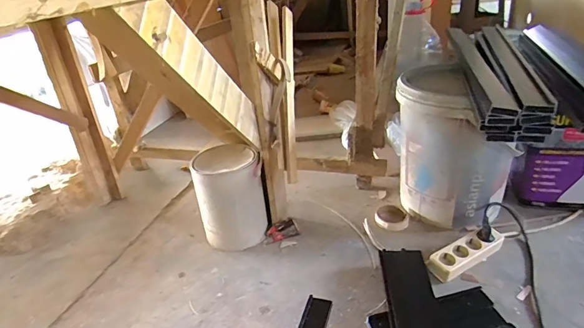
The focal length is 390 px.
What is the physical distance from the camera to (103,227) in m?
1.164

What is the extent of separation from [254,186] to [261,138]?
0.124m

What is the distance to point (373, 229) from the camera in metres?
1.061

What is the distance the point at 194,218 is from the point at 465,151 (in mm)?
746

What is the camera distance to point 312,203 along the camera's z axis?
3.814 feet

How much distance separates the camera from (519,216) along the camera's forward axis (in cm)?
102.8

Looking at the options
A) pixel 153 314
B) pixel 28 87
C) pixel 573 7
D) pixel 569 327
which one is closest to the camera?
pixel 569 327

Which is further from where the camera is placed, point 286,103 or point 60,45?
point 60,45

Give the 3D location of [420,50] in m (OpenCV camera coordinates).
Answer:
(0.566, -0.500, 1.728)

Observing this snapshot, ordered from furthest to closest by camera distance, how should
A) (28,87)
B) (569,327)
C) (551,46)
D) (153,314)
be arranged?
(28,87) → (551,46) → (153,314) → (569,327)

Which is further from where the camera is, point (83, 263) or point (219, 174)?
point (83, 263)

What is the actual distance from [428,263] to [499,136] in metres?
0.360

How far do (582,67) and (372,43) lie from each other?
45.8 centimetres

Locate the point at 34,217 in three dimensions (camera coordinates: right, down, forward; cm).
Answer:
(-73.4, 15.4, 112.2)

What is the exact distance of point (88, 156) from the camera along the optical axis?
119.3 cm

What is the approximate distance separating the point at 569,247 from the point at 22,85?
1.965 m

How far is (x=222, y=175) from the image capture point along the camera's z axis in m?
0.916

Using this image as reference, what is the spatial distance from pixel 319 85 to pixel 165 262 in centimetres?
161.5

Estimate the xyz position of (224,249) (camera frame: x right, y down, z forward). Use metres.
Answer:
(-0.178, 0.224, 1.037)

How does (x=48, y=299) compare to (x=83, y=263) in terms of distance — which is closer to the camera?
(x=48, y=299)

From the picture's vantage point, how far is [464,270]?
2.877 ft

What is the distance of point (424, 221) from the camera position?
1072 mm

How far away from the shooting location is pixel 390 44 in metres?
1.243
